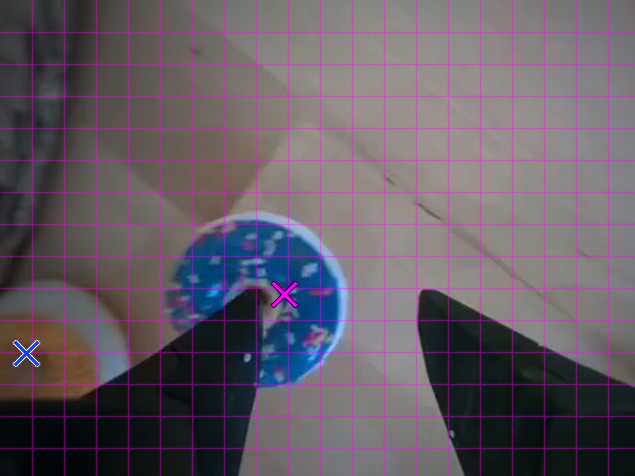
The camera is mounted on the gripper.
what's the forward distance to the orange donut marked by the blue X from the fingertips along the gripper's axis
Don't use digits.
One centimetre.
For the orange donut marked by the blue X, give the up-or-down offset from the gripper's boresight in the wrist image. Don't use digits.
Down: two centimetres.
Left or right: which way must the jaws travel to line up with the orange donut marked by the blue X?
Left.
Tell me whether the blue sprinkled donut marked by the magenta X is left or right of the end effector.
Left.
